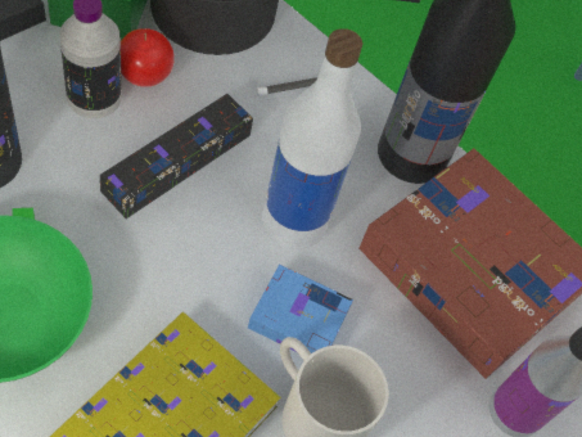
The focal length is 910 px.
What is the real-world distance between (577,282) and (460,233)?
0.13 m

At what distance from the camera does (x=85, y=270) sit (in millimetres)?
915

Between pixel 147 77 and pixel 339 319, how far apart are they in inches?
14.58

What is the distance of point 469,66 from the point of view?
0.91m

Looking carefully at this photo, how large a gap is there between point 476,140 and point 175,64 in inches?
52.35

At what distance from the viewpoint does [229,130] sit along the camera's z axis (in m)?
1.05

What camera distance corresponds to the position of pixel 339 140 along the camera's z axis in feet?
2.83

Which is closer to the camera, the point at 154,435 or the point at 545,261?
the point at 154,435

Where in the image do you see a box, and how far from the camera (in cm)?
(479, 260), 98.6 cm

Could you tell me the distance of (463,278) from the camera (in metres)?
0.97

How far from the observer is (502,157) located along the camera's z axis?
2.30m

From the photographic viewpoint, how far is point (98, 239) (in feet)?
3.27

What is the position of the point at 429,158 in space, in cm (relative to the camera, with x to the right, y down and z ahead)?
(15.9, -6.8, 105.1)

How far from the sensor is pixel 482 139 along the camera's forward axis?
2323 millimetres

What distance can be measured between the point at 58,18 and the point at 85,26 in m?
0.18

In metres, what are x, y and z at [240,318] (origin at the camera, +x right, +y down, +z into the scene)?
(-0.054, 0.107, 0.971)
